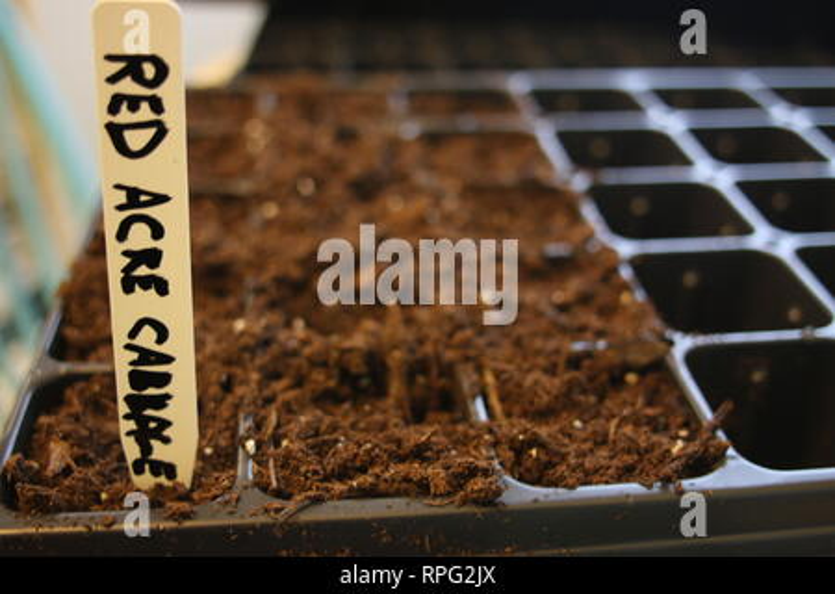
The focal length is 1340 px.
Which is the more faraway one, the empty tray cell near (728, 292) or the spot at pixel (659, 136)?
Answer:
The spot at pixel (659, 136), I'd say.
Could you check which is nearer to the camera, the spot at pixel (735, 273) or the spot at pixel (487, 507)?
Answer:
The spot at pixel (487, 507) is nearer.
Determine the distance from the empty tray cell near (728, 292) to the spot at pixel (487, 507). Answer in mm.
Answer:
The distance is about 90 mm.
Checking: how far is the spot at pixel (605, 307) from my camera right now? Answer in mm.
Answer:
266 mm or so.
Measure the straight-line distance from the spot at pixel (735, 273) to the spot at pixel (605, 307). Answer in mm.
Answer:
The distance is about 32 mm.
